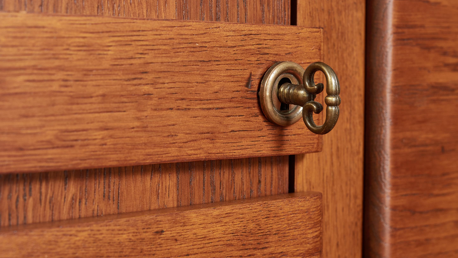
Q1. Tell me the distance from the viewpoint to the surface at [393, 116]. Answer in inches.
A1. 14 inches from the camera.

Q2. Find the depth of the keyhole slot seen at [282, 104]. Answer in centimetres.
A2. Maybe 32 centimetres.

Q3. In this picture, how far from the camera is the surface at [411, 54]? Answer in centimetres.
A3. Estimated at 35 centimetres.

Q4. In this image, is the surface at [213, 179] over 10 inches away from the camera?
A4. yes

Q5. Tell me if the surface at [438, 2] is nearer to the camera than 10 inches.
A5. no

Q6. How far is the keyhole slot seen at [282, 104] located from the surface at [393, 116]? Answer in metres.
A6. 0.06 metres

